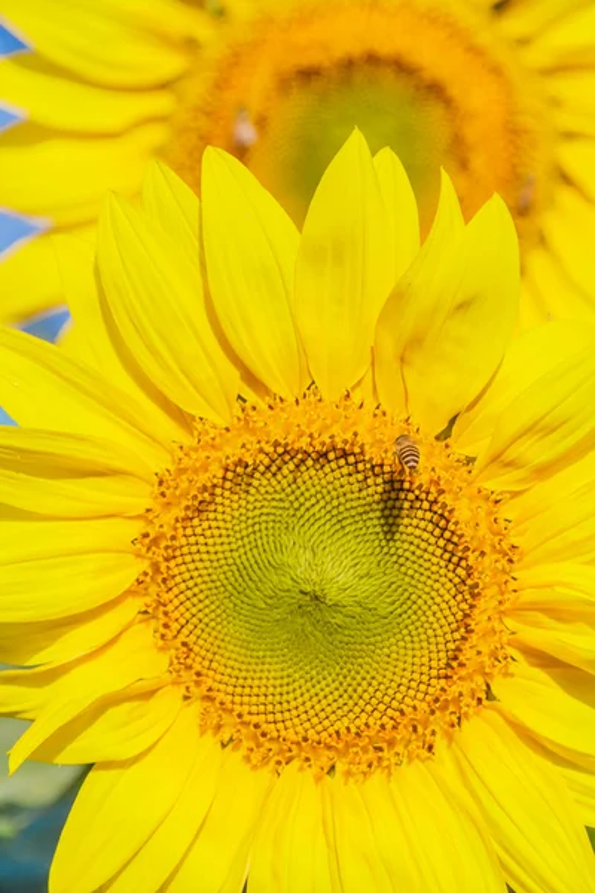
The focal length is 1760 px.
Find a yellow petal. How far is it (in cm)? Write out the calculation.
Pixel: (344, 268)
Edge pixels: (332, 396), (356, 131)
Apparent size = √((356 − 332)² + (396 − 131)²) = 266 px
True size ≈ 6.1 cm
Depth = focal length × true size / apparent size = 1760 × 6.1 / 266 = 40.4 cm
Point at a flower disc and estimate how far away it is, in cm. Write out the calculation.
Pixel: (326, 587)
Edge pixels: (201, 435), (448, 730)
Apparent size = √((448 − 201)² + (730 − 435)²) = 385 px
True size ≈ 9.2 cm
Depth = focal length × true size / apparent size = 1760 × 9.2 / 385 = 42.1 cm
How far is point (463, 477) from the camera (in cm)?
41.7
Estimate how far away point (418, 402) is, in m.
0.41
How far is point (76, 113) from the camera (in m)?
0.47
